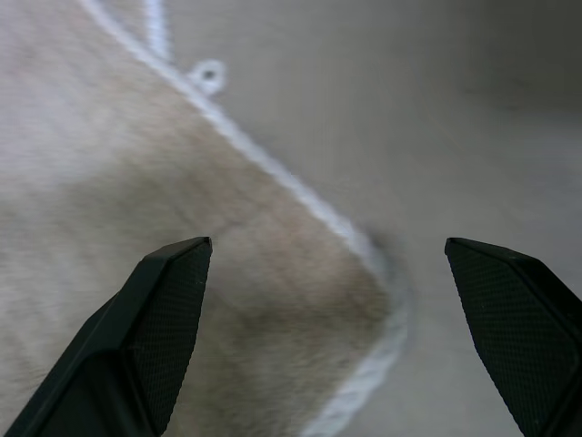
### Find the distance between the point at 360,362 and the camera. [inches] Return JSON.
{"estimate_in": 4.2}

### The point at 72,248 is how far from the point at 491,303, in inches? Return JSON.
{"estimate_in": 5.0}

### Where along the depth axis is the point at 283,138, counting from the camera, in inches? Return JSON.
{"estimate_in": 5.6}

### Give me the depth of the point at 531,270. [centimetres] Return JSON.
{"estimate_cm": 7.2}

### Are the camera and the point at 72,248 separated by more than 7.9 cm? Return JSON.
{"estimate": true}

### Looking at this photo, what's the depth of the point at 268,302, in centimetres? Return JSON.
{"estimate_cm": 11.3}

